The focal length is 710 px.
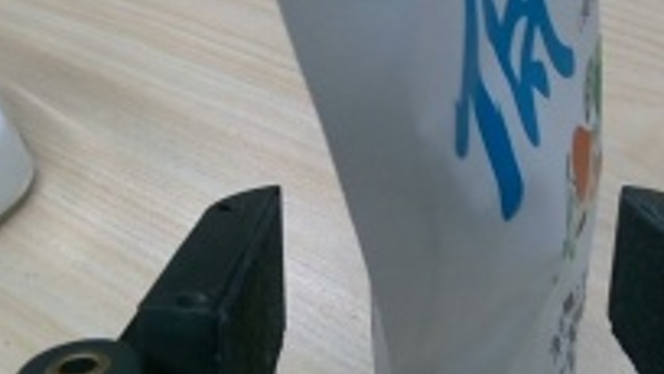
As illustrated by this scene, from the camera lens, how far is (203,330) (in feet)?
0.23

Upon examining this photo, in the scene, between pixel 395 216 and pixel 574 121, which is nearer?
pixel 395 216

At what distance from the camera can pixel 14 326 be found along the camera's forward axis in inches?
7.73

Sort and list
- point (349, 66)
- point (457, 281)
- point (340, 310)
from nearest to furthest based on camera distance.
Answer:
point (349, 66), point (457, 281), point (340, 310)

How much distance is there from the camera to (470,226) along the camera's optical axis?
8.1cm

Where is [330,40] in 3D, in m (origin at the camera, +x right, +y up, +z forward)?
(0.000, 0.012, 0.057)

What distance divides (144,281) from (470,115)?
0.15 metres

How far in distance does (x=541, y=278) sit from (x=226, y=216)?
0.156ft

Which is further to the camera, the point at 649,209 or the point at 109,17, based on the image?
the point at 109,17

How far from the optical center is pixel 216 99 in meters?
0.25

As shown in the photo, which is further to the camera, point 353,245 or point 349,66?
point 353,245

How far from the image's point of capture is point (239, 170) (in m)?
0.23

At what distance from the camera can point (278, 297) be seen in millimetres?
96

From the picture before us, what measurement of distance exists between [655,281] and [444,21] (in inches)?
1.80

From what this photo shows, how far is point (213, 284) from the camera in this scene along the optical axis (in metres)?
0.08

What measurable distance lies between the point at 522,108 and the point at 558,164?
16 mm

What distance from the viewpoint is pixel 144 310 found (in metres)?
0.07

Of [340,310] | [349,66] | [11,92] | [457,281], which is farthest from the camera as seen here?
[11,92]

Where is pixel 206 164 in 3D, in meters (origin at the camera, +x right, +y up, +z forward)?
(-0.039, 0.007, 0.230)

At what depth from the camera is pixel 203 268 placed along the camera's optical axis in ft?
0.26

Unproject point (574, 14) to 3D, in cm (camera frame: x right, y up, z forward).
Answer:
(3.8, 2.7, 10.7)

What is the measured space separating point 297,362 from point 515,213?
106 millimetres
